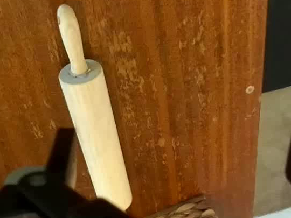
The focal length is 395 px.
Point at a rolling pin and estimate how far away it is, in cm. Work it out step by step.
Location: (98, 132)
Opposite edges: (69, 114), (111, 103)
Size in the image = √((111 - 69)² + (114 - 103)²) = 43 px
True size ≈ 5.7 cm
Depth = focal length · true size / size in the image = 395 · 5.7 / 43 = 52.4 cm
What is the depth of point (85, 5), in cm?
48.6
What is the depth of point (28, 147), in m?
0.59
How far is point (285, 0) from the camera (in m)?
1.48
